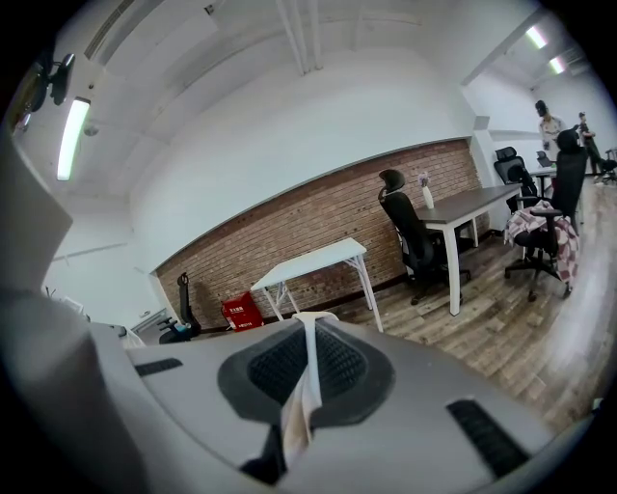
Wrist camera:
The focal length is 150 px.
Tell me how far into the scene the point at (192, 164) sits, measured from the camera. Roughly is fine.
The depth is 143 centimeters.
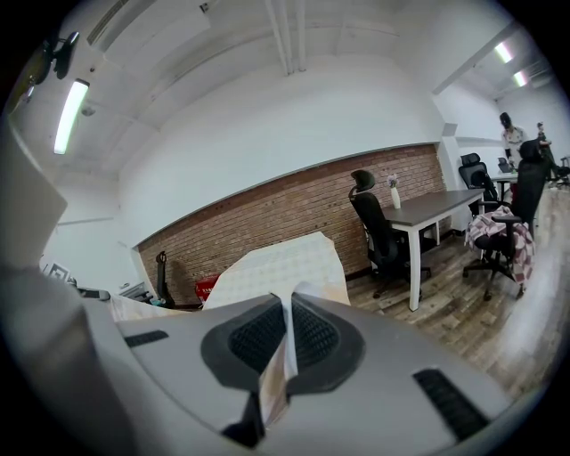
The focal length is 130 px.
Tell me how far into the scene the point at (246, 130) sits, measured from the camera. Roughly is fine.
The depth is 130 centimeters.
